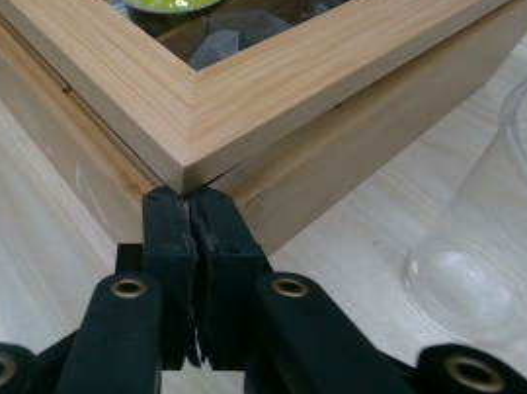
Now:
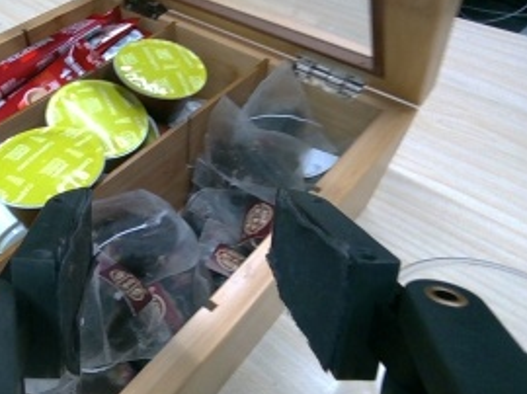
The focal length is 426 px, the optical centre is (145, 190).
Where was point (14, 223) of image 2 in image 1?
hidden
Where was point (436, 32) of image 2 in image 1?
out of view
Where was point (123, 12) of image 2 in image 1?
out of view
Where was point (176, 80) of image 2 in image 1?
out of view
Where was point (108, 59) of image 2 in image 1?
out of view
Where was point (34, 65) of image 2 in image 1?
out of view
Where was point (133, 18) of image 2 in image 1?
out of view
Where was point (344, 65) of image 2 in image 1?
out of view
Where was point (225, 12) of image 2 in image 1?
out of view
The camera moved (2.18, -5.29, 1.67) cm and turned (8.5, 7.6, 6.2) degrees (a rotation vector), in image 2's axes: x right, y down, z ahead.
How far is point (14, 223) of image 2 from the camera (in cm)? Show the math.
Same point in image 1: hidden, so can't triangulate
Depth by eye: about 20.1 cm
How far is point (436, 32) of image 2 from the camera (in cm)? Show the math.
Same point in image 1: out of view, so can't triangulate
Depth by eye: about 14.3 cm
